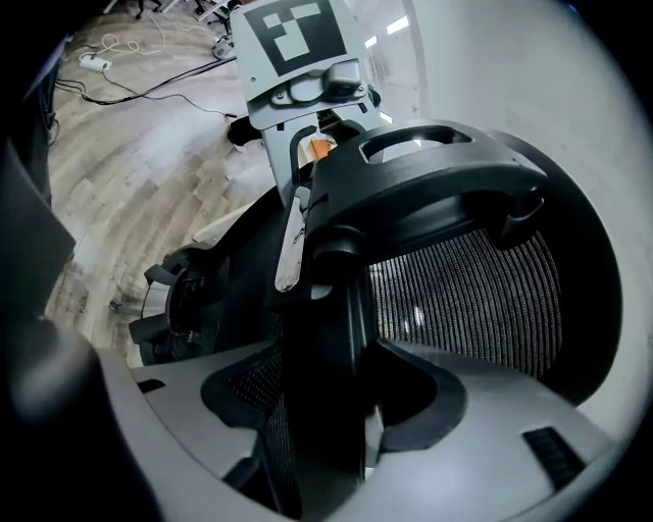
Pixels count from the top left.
What's the z-distance of the spot at pixel (212, 170) from the camera (metres)?
=> 1.24 metres
What's the z-distance of the spot at pixel (222, 150) from the camera (metres)?
=> 1.37 metres
What's the z-distance of the spot at pixel (235, 217) from the camera (metres)?
=> 0.84 metres
What's the z-distance of the spot at pixel (186, 231) from the camera (metres)?
=> 0.95 metres
What's the z-distance of the spot at pixel (223, 191) from the camera (metres)?
=> 1.37 metres
What's the z-distance of the spot at pixel (255, 141) from the camera (metres)?
=> 1.84 metres
Along the viewing direction, how far away is the spot at pixel (213, 175) (metres)?
=> 1.25 metres
